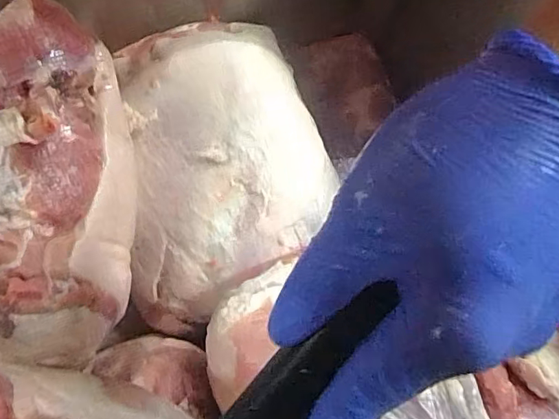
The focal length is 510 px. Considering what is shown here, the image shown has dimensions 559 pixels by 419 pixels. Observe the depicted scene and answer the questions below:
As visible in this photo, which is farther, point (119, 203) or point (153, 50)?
point (153, 50)

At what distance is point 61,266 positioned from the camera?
0.326 metres

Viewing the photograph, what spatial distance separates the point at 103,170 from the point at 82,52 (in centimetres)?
9.7

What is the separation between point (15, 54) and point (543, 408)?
1.435ft

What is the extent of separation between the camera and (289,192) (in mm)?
470

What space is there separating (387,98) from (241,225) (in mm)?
311

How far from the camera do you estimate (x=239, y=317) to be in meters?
0.415

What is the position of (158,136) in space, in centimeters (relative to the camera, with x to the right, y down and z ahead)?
(-11.6, -7.0, 47.8)

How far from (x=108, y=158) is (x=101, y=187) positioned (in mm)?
26

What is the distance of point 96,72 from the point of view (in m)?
0.392

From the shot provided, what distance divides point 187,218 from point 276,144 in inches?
4.21

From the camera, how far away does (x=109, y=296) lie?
361 millimetres

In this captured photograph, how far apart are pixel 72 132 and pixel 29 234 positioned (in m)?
0.081

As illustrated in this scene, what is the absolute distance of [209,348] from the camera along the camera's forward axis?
42.9 cm

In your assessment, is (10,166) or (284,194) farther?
(284,194)

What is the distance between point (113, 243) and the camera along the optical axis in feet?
1.224

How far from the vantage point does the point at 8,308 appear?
0.310 metres

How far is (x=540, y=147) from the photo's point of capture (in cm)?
14.8

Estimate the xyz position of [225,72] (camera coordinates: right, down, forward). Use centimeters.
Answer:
(-5.4, -13.2, 49.3)

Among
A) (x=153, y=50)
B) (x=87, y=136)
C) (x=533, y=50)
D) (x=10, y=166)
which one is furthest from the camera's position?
(x=153, y=50)

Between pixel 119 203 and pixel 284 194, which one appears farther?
pixel 284 194

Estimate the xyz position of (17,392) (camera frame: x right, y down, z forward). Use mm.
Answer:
(-162, 113, 296)

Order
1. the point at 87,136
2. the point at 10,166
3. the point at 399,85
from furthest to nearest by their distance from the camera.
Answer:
the point at 399,85 > the point at 87,136 > the point at 10,166
